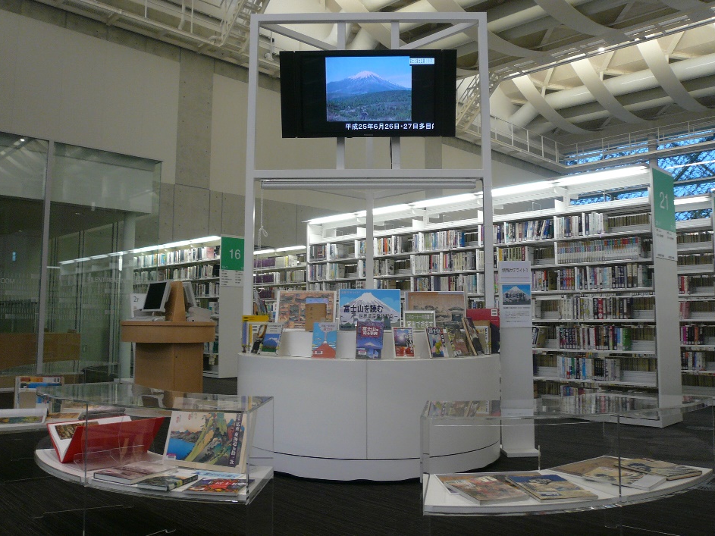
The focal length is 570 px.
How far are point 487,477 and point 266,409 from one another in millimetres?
958

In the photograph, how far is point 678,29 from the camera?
11.0m

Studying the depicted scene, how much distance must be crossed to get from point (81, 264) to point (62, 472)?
5.84 metres

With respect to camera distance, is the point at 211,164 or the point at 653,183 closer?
the point at 653,183

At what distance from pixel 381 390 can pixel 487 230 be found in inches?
67.9

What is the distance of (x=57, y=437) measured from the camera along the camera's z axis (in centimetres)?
268

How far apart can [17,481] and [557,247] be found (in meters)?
6.38

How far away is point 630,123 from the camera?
52.9 feet

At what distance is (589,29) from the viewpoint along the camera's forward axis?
10602 millimetres

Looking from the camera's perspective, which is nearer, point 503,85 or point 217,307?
point 217,307

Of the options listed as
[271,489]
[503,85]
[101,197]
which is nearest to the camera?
[271,489]

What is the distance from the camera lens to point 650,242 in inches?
263

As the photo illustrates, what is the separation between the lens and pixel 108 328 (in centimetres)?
787

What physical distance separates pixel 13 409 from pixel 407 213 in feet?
22.0

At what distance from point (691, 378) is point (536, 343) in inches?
84.8

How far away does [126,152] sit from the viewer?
1012 cm

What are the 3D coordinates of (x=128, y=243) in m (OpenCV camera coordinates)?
(-3.26, -0.34, 8.13)

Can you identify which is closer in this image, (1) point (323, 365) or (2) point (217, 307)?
(1) point (323, 365)

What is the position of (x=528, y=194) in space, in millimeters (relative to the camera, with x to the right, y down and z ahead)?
(2386, -1024, 7965)

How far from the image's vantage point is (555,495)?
2.13 m

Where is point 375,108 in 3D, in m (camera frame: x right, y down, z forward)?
(0.15, -1.33, 4.75)

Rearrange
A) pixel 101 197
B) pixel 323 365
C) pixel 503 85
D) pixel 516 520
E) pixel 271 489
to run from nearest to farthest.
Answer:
pixel 271 489
pixel 516 520
pixel 323 365
pixel 101 197
pixel 503 85

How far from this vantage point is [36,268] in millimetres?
7472
